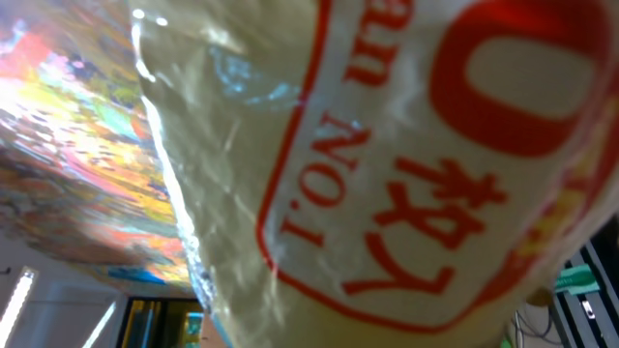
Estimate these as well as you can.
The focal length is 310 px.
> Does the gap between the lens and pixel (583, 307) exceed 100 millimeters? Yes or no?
Yes
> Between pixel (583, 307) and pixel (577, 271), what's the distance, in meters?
0.032 meters
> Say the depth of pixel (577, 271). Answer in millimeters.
293 millimeters
